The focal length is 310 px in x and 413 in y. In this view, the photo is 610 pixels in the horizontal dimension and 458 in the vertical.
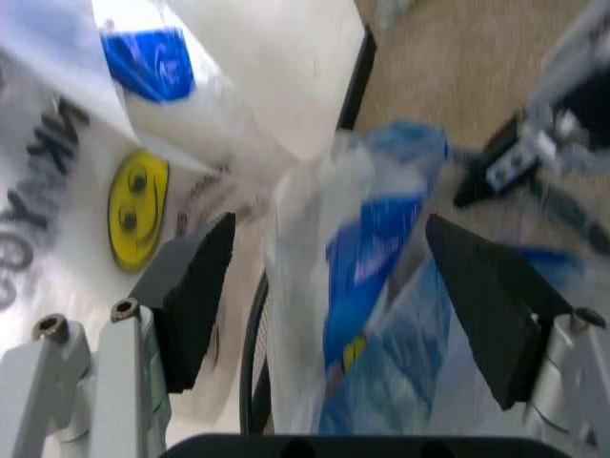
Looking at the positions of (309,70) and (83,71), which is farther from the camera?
(309,70)

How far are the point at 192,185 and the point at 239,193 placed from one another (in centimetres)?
6.0

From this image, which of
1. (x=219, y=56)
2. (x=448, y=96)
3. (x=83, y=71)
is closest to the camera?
(x=83, y=71)

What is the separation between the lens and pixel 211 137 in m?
0.341

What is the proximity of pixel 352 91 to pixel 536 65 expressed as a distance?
0.331 m

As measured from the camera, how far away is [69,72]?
8.28 inches

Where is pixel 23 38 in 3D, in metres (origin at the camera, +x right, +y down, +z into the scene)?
(-0.188, -0.098, 0.207)

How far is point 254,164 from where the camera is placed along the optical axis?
1.252 feet

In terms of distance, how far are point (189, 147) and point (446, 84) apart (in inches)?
20.04

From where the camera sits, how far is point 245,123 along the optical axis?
0.349m

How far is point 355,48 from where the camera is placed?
0.681 metres

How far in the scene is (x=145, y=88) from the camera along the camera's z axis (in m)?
0.276

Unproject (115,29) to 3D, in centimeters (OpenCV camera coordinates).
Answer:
(-16.3, -13.4, 26.7)

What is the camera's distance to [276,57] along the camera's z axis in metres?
0.509

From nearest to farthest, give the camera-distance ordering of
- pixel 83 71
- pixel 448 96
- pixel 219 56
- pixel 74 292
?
1. pixel 83 71
2. pixel 74 292
3. pixel 219 56
4. pixel 448 96

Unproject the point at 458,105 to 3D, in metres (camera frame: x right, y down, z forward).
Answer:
(0.295, -0.180, 0.578)

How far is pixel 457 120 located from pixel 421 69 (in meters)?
0.136

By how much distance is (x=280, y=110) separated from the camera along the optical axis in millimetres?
530

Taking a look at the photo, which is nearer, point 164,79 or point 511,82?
point 164,79

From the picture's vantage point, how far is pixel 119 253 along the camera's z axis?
313mm

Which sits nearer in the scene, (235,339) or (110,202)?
(110,202)

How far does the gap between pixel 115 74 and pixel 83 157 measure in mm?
79

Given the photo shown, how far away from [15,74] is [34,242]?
106mm
